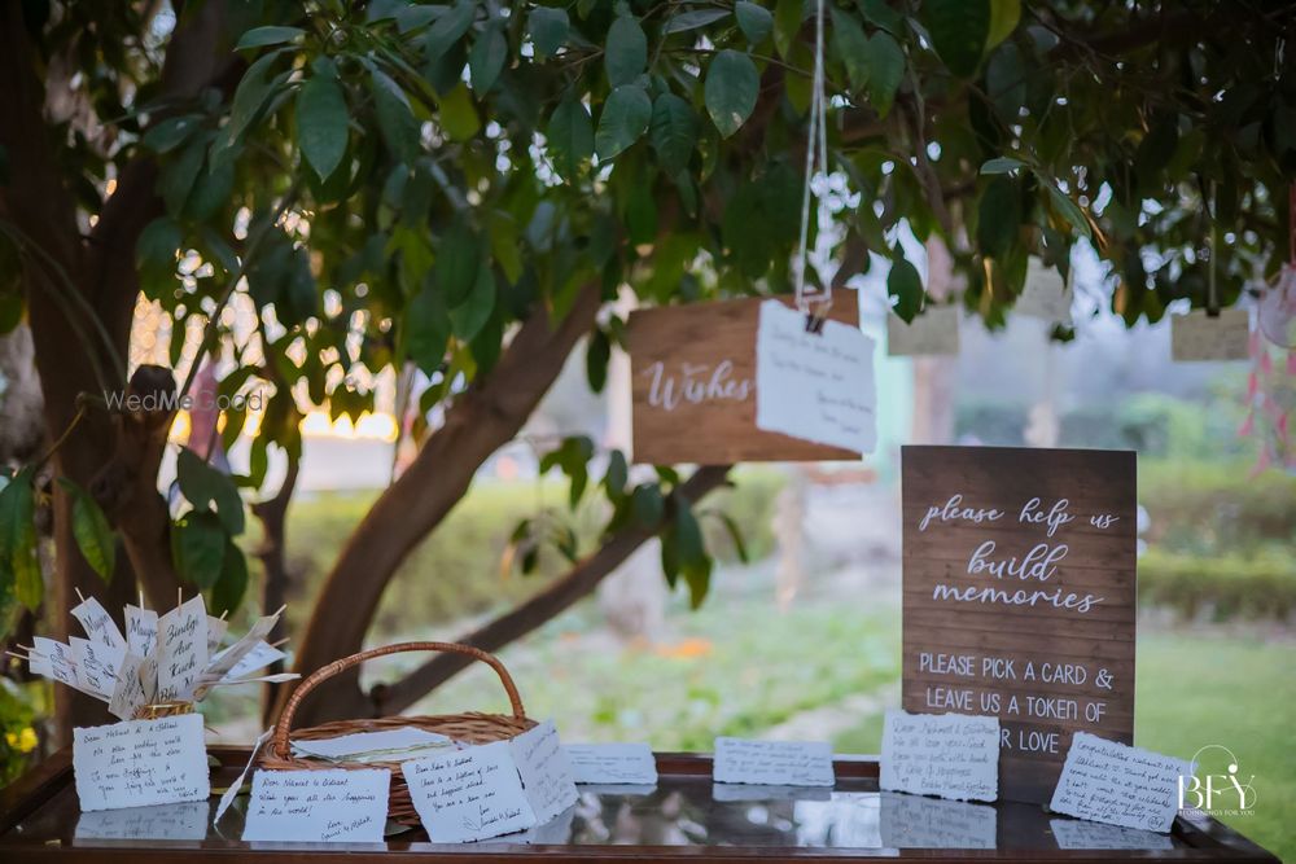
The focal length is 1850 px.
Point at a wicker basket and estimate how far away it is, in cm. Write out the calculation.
Location: (430, 723)
Edges: (262, 751), (521, 702)
Apparent size = sqrt((521 - 262)^2 + (751 - 702)^2) = 264 px
Physical size ≈ 34.9 cm
Distance = focal length * physical size / apparent size = 1850 * 34.9 / 264 = 244.6 cm
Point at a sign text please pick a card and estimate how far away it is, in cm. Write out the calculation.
Location: (1020, 597)
Edges: (1005, 450), (1043, 802)
Apparent size = sqrt((1043 - 1005)^2 + (802 - 450)^2) = 354 px
Physical size ≈ 46.9 cm
Distance = focal length * physical size / apparent size = 1850 * 46.9 / 354 = 245.1 cm
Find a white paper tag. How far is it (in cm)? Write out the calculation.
Location: (814, 381)
Edges: (761, 303), (870, 452)
Apparent size = sqrt((870 - 761)^2 + (452 - 303)^2) = 185 px
Physical size ≈ 23.1 cm
Distance = focal length * physical size / apparent size = 1850 * 23.1 / 185 = 231.0 cm
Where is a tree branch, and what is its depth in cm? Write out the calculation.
Location: (537, 605)
Edges: (376, 714), (729, 470)
Apparent size = sqrt((729 - 376)^2 + (714 - 470)^2) = 429 px
Physical size ≈ 81.7 cm
Distance = focal length * physical size / apparent size = 1850 * 81.7 / 429 = 352.3 cm
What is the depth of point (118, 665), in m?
2.38
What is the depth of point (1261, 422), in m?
3.40
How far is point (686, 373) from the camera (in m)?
2.57
